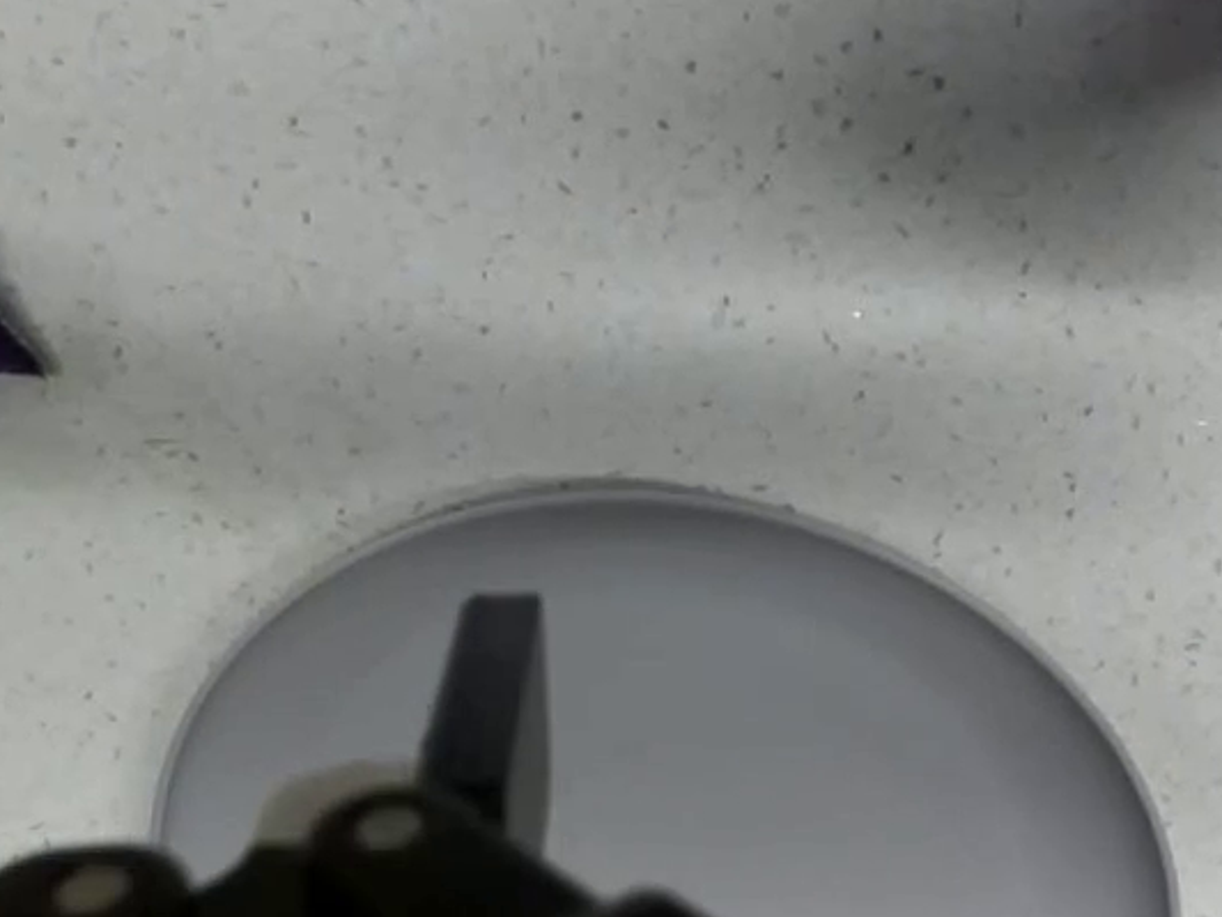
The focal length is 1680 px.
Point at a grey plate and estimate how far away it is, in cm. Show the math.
Pixel: (844, 773)
Edge pixels: (246, 639), (1160, 844)
Span in pixels = sqrt((1160 - 246)^2 + (844 - 639)^2) = 937 px
Actual span ≈ 23.3 cm
Depth = focal length * actual span / span in pixels = 1680 * 23.3 / 937 = 41.8 cm
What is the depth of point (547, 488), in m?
0.397
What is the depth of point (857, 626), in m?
0.398
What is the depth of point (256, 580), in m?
0.418
